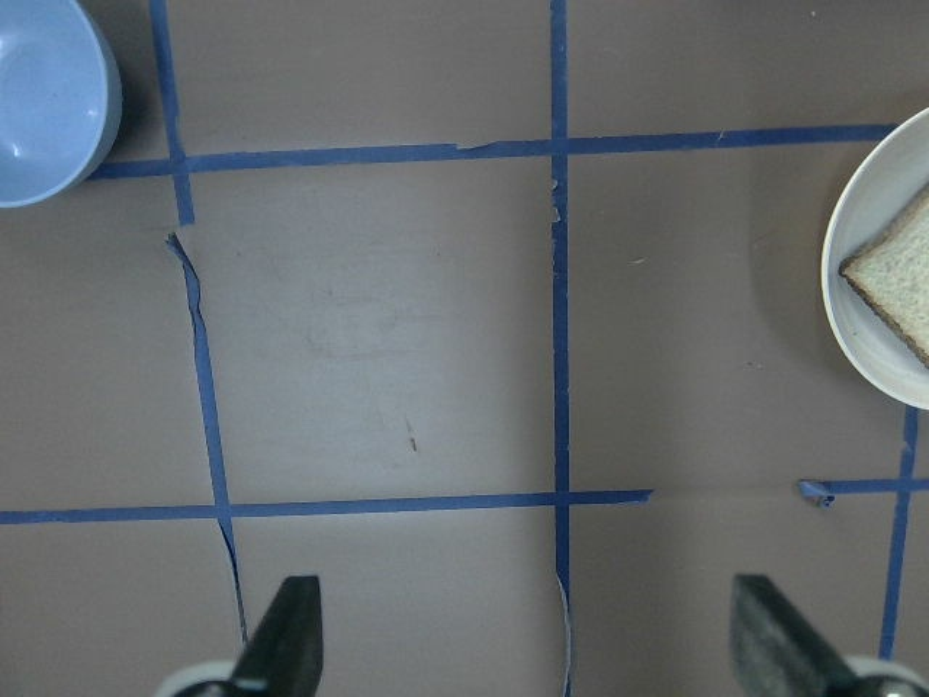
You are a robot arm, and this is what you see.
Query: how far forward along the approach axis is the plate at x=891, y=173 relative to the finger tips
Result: The plate at x=891, y=173: 27.5 centimeters.
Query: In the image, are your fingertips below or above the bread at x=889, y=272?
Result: In the image, the fingertips are below the bread at x=889, y=272.
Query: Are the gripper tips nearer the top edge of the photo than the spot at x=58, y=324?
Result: No.
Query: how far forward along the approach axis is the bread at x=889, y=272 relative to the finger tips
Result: The bread at x=889, y=272: 27.1 centimeters.
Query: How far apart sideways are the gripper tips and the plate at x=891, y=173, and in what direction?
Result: Roughly 24.8 centimeters right for the plate at x=891, y=173.
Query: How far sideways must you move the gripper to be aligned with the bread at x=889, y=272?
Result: It comes to 24.8 centimeters right.
